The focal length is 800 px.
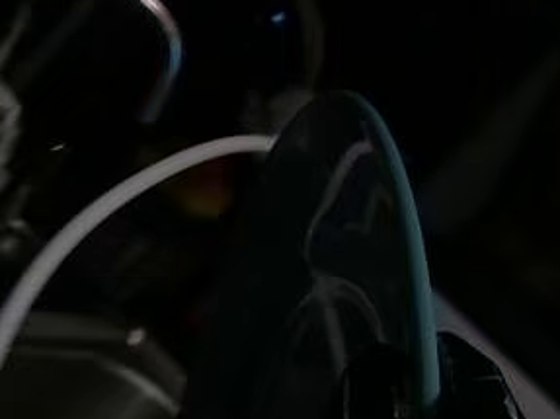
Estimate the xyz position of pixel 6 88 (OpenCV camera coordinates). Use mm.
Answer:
(-166, -73, 511)

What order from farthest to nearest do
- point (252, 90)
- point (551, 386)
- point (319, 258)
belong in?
point (551, 386), point (252, 90), point (319, 258)

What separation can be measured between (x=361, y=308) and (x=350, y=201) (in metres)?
0.028

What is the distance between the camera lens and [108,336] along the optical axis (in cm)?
66.2

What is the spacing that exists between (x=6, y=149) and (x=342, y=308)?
1.250 feet

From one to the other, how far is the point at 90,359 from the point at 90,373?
0.012 m

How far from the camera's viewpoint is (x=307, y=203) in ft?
0.629

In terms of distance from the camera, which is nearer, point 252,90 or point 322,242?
point 322,242

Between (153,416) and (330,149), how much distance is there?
51.8cm

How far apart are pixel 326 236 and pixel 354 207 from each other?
1.4 cm

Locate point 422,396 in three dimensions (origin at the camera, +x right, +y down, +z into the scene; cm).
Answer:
(1.5, 2.0, 8.5)

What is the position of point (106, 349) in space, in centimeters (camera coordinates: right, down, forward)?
(-14.1, 11.5, 65.6)

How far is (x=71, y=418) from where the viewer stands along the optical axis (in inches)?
25.49

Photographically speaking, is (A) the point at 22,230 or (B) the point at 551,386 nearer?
(A) the point at 22,230

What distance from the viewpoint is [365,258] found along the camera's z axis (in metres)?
0.149

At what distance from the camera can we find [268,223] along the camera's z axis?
215 mm

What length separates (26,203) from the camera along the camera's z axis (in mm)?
599

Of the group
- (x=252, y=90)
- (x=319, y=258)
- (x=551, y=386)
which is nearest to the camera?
(x=319, y=258)

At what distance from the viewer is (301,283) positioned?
0.590 ft

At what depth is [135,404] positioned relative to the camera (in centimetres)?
65.3

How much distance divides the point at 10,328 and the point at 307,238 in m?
0.249

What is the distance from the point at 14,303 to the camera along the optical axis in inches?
15.43

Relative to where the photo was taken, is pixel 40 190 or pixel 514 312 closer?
pixel 40 190
